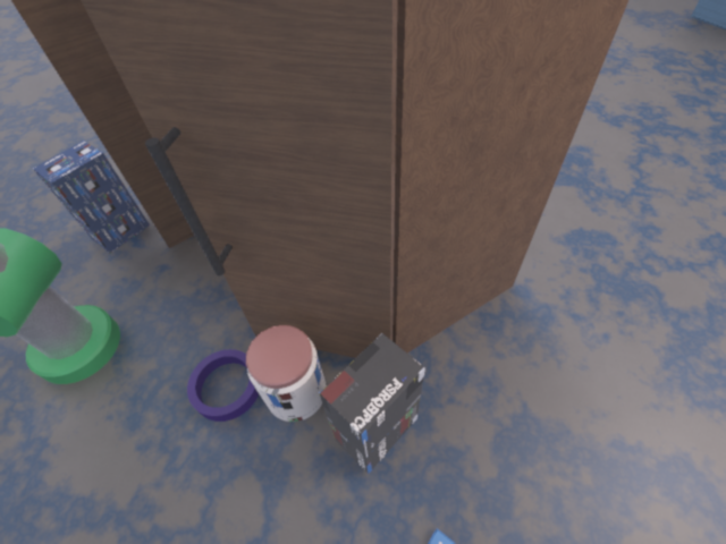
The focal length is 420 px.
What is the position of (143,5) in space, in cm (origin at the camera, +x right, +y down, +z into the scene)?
(-14.4, -17.6, 27.4)

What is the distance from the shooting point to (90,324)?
639mm

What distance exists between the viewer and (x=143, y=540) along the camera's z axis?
0.496 meters

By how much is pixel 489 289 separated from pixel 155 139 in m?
0.492

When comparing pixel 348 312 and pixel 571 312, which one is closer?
pixel 348 312

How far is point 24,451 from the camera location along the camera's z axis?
56.6 cm

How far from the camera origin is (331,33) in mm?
258

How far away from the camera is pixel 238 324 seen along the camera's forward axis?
67.3 cm

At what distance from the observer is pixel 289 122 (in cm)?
31.9

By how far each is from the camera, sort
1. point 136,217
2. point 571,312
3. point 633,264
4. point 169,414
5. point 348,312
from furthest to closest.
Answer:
point 136,217, point 633,264, point 571,312, point 169,414, point 348,312

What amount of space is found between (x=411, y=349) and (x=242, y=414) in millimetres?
258

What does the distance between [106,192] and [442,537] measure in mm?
734

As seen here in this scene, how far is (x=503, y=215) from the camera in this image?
0.499 meters

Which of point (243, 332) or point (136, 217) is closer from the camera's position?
point (243, 332)

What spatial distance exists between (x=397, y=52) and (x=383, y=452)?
45.0 cm

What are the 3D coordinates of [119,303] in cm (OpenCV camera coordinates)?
(-41.4, 5.3, 71.0)

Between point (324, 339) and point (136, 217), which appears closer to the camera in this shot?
point (324, 339)

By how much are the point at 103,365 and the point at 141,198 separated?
0.880ft

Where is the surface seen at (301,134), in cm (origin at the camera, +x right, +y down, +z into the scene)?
(-4.8, -10.7, 32.4)

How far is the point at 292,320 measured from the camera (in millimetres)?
579

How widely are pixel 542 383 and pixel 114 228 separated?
30.22 inches

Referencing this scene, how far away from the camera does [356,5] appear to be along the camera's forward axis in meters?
0.242

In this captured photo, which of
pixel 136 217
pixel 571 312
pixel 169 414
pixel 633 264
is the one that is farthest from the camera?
pixel 136 217
